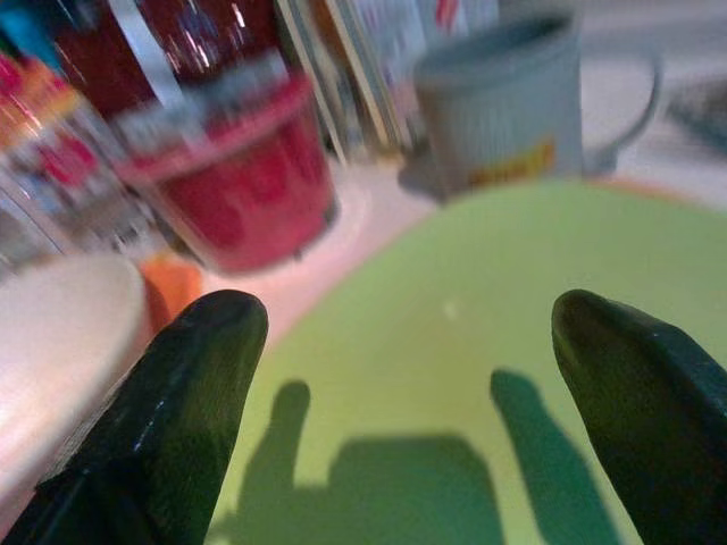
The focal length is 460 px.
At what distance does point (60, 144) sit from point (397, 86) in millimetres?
226

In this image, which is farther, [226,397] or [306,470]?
[306,470]

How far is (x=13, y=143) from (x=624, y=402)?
1.156ft

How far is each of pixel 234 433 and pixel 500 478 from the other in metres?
0.073

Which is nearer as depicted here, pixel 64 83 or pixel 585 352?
pixel 585 352

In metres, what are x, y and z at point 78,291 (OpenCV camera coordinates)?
(-0.135, 0.009, 0.213)

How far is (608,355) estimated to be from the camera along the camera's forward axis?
80 mm

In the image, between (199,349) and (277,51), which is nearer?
(199,349)

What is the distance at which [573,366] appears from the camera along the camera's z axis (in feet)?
0.308

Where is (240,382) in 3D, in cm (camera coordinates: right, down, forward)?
(-2.4, 2.1, 8.8)

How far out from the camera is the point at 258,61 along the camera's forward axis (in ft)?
1.091

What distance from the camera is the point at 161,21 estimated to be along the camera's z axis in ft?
1.012

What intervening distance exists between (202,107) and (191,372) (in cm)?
31.6

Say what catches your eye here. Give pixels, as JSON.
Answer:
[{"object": "plate", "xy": [454, 375]}]

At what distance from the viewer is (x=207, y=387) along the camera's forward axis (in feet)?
0.233

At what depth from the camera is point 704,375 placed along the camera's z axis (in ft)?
0.208

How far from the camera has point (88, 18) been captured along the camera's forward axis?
0.314m

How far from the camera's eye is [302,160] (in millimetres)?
274
